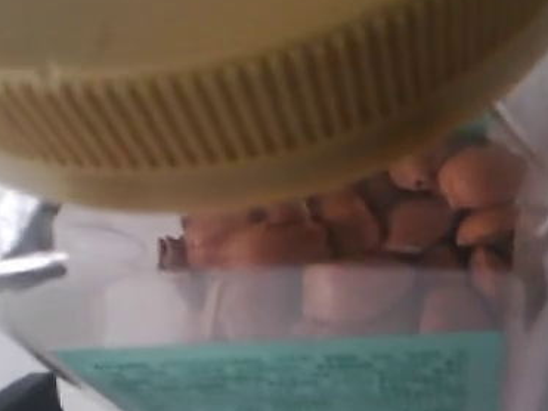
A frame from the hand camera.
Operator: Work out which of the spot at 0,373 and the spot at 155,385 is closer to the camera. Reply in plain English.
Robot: That would be the spot at 155,385.
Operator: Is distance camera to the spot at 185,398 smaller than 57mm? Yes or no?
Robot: No
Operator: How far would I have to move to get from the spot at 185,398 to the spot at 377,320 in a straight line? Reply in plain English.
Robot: Around 38mm, point to point.
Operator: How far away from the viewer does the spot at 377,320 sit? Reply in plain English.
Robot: The camera is 88mm from the spot at 377,320.
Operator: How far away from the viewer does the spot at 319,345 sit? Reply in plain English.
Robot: It's about 93mm away.
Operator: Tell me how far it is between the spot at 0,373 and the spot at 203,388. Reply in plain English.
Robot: Somewhere around 147mm.
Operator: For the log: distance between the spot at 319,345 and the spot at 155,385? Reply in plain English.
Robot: They're about 28mm apart.
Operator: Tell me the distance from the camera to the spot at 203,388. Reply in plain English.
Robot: I'd estimate 107mm.
